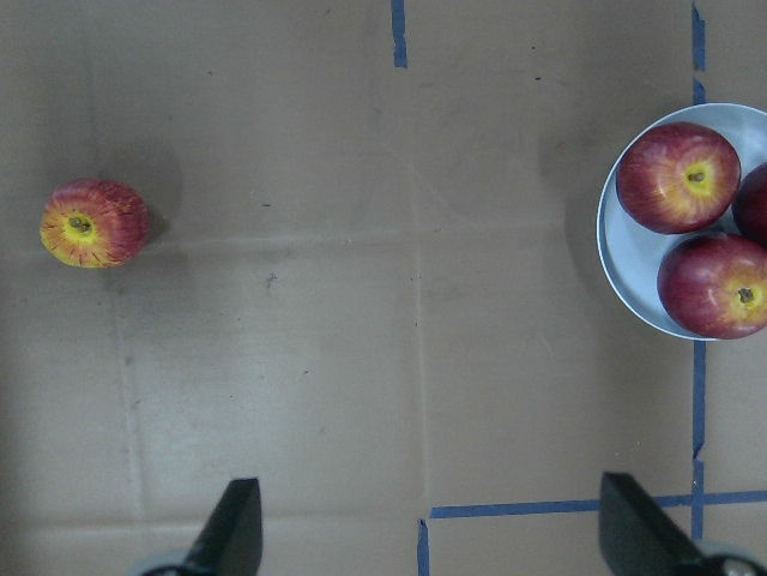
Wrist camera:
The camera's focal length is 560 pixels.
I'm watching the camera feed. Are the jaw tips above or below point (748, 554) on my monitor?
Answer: Above
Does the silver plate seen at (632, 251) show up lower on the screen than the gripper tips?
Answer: No
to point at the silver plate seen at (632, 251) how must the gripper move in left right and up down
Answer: Right: 0.182 meters and up: 0.059 meters
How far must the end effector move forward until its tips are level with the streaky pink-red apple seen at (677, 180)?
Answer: 0.229 meters
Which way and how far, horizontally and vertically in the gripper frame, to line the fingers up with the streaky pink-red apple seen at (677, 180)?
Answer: Right: 0.183 meters and up: 0.108 meters
